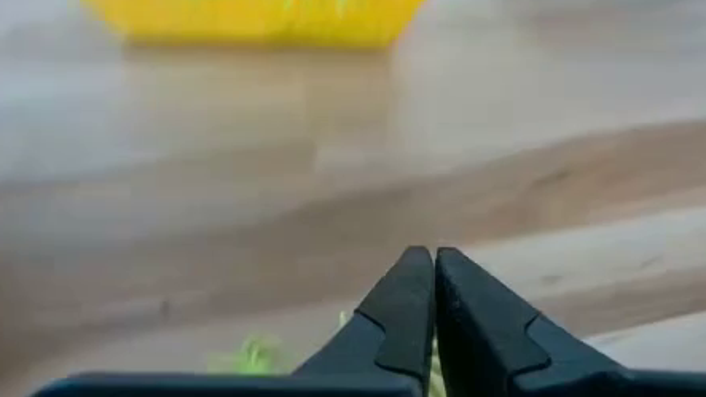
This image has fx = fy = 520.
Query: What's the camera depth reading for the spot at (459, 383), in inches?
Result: 3.2 in
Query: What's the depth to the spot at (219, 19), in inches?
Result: 8.7 in
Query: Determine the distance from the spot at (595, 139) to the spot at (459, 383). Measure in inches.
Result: 7.5 in
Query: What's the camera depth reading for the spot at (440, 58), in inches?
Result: 9.7 in
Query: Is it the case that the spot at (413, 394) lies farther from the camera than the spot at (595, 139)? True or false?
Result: false
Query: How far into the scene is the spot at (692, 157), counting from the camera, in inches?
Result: 9.2 in
